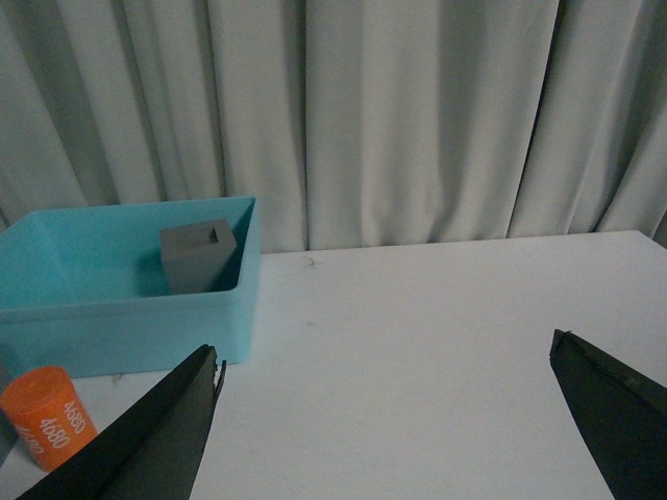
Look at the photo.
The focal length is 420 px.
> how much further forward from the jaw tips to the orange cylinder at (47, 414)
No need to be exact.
Approx. 5 inches.
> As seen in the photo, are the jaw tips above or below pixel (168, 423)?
Above.
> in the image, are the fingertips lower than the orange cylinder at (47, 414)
No.
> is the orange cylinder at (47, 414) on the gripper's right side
no
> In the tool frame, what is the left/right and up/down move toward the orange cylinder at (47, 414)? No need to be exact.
Left by 9 inches, then down by 8 inches.
